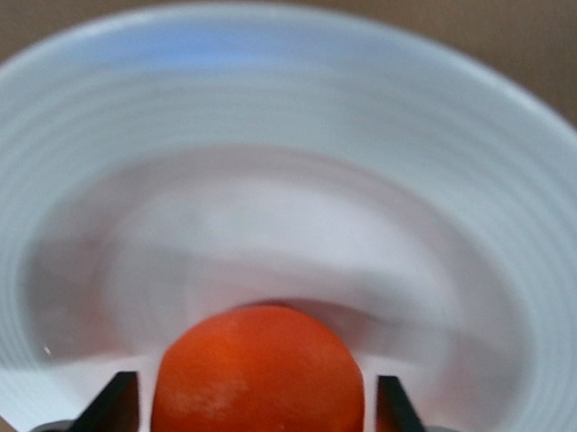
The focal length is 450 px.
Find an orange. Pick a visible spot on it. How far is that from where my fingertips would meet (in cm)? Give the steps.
Where the fingertips would meet: at (257, 403), depth ≈ 16.4 cm
Orange: at (258, 397), depth ≈ 12.7 cm
Forward = object depth − fingertip depth = 12.7 − 16.4 = -3.7 cm
Right of the fingertips ≈ 0.3 cm
Down from the fingertips ≈ -1.6 cm
Distance = √(forward² + right² + down²) = √((-3.7)² + 0.3² + (-1.6)²) = 4.0 cm
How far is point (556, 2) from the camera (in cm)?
9.6
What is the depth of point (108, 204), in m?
0.13
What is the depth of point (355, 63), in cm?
8.7
